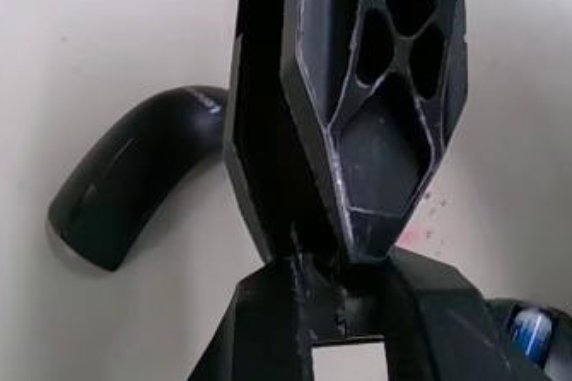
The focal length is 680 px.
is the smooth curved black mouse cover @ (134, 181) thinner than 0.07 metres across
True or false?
True.
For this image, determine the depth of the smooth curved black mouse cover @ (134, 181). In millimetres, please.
Around 292 millimetres.
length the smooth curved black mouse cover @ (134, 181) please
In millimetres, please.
Around 96 millimetres.
